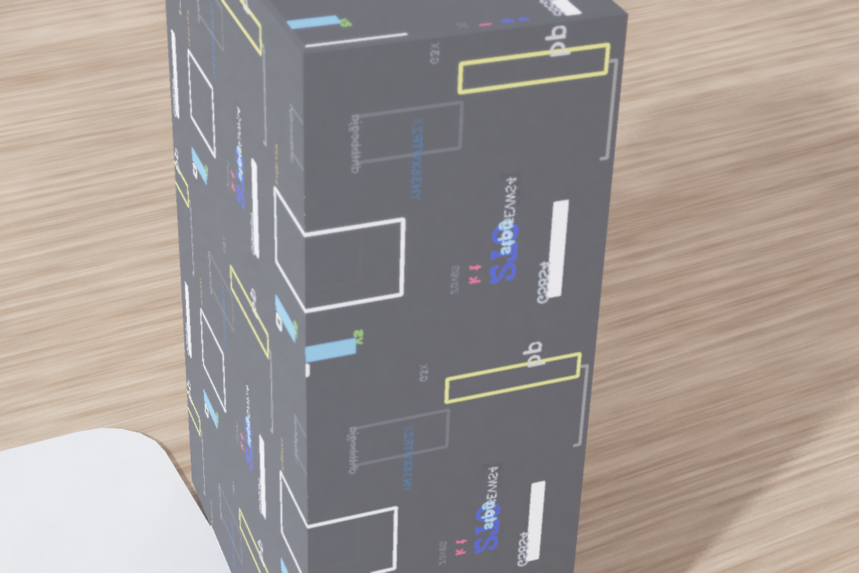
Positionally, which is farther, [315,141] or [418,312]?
[418,312]

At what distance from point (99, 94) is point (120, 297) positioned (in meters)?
0.14

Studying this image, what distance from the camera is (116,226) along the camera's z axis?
1.747 feet

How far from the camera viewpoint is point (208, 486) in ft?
1.31

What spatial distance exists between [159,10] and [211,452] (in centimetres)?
33.9

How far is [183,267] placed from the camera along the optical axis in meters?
0.38

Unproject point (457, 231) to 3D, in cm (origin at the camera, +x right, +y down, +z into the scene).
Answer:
(0.5, -0.9, 28.8)

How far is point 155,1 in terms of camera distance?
693mm

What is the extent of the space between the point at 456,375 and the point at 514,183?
0.127ft

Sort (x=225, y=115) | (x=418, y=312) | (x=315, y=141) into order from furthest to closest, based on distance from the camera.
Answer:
1. (x=225, y=115)
2. (x=418, y=312)
3. (x=315, y=141)

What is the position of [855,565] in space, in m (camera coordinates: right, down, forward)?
(0.103, 0.067, 0.404)

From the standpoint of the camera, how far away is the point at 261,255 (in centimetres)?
30.8

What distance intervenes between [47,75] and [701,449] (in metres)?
0.31

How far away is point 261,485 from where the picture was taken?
1.121 ft

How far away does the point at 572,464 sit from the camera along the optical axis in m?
0.33

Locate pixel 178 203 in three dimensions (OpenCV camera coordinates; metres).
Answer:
(-0.056, -0.019, 0.376)

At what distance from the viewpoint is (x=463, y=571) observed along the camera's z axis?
0.33 meters

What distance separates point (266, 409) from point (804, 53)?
404mm

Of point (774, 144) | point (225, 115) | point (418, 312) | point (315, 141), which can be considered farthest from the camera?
point (774, 144)

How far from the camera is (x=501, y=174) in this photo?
0.28 meters

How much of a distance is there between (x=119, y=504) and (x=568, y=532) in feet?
0.42

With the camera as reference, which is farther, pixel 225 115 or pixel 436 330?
pixel 225 115

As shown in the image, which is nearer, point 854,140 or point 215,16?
point 215,16
